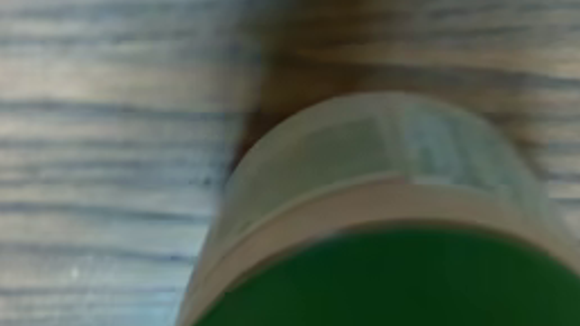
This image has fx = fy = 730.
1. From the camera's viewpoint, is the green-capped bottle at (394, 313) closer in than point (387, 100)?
Yes
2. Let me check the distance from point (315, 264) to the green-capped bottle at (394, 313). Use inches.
0.6 inches
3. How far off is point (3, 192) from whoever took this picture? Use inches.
6.1 inches
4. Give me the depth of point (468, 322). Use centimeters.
7.4 centimeters
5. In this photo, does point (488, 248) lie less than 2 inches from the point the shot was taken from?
No
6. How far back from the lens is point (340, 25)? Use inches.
5.4 inches
